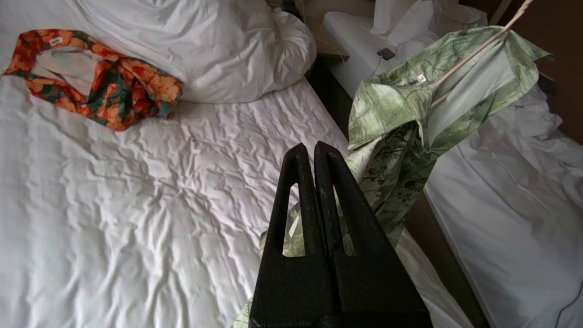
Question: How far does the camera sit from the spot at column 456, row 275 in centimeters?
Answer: Estimated at 141.8 centimetres.

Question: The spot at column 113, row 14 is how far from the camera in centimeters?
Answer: Approximately 94.2 centimetres.

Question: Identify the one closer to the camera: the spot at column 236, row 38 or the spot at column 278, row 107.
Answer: Going with the spot at column 236, row 38.

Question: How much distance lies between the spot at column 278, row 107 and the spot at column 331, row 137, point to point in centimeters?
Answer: I'd say 22.1 centimetres.

